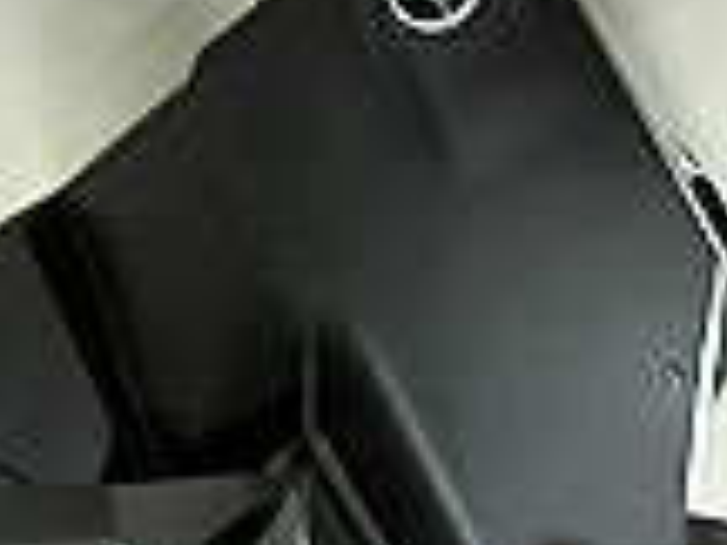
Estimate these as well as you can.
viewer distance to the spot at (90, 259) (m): 0.52
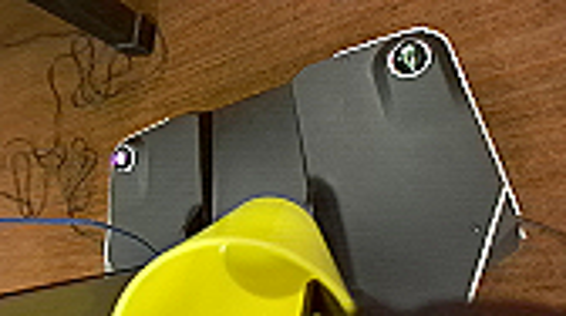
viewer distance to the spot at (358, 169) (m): 0.42
